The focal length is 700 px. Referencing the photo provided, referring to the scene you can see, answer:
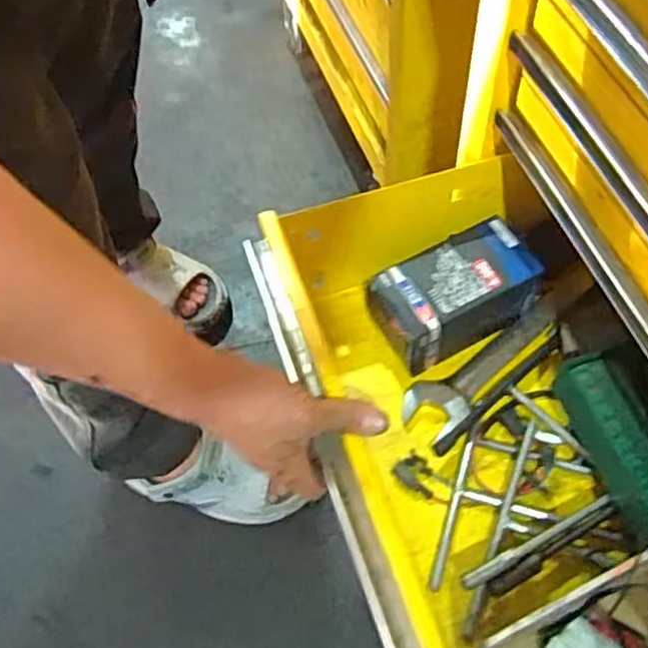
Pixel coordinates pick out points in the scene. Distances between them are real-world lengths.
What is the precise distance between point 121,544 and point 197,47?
1.071m

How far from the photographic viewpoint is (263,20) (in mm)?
1623

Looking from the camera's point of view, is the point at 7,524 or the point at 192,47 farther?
the point at 192,47

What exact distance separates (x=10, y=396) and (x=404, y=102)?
76.4 centimetres

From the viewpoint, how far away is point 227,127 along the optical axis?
4.734ft

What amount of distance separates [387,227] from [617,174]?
26.8 cm

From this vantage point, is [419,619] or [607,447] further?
[607,447]

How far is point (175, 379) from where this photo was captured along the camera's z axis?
454 mm

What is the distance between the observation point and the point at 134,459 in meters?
0.912

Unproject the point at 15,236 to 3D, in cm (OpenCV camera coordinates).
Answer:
(-15.4, -4.4, 37.3)

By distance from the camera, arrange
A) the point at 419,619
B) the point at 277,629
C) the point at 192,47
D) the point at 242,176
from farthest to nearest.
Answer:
the point at 192,47
the point at 242,176
the point at 277,629
the point at 419,619

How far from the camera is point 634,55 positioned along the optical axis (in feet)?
1.369

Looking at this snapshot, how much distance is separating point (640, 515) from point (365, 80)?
792 mm

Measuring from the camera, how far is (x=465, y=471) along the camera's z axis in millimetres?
633

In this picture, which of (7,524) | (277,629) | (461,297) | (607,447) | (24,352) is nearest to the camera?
(24,352)

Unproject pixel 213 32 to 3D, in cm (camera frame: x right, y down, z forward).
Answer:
(-24.0, -65.7, 161.0)

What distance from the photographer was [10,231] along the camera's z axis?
1.217 ft

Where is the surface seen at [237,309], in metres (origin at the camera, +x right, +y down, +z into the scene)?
(-0.139, -0.024, 1.195)

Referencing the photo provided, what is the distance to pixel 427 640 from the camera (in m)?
0.440

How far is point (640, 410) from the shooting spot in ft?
1.916

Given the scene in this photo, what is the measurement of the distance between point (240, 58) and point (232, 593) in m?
1.110

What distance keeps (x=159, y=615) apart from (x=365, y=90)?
0.827 meters

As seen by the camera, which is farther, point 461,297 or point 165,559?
point 165,559
